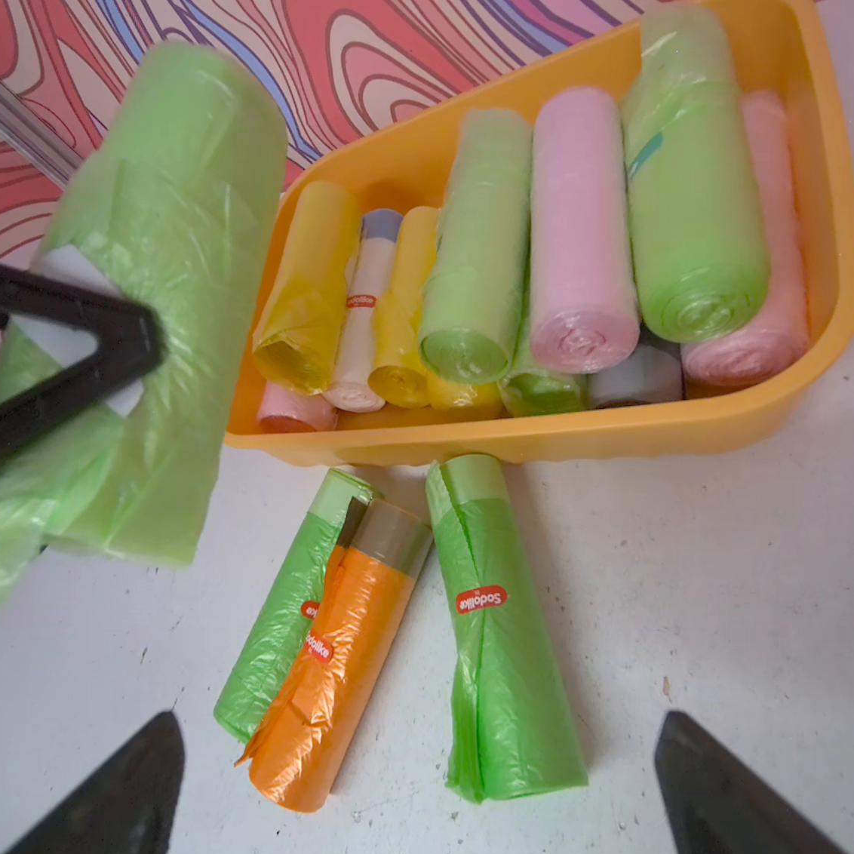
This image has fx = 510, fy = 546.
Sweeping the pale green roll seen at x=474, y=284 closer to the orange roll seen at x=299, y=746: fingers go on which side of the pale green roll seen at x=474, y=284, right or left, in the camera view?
right

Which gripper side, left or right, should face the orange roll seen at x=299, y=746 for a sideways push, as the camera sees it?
left

